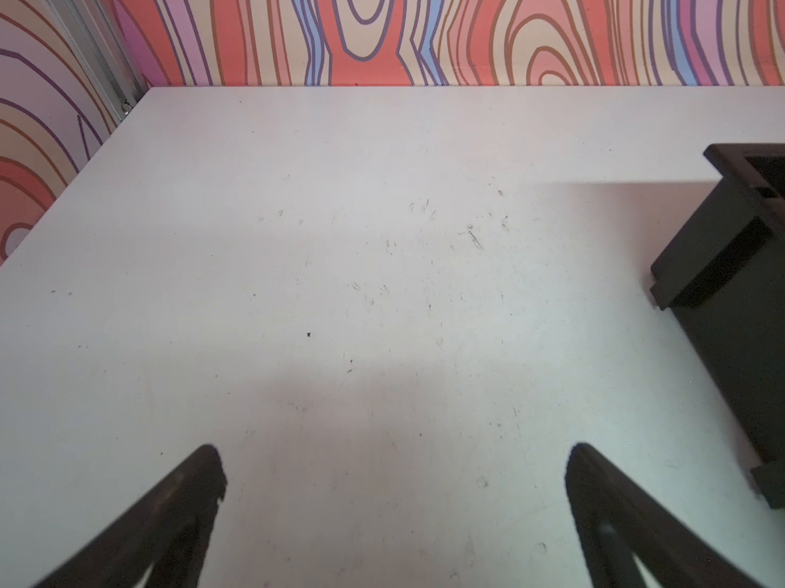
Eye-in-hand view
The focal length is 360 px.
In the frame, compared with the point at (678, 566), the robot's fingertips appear higher.
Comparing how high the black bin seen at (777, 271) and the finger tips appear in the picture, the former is higher.
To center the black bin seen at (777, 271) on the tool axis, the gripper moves 6.3in right and 0.8in up.
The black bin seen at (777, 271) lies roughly 6.9in from the fingertips.
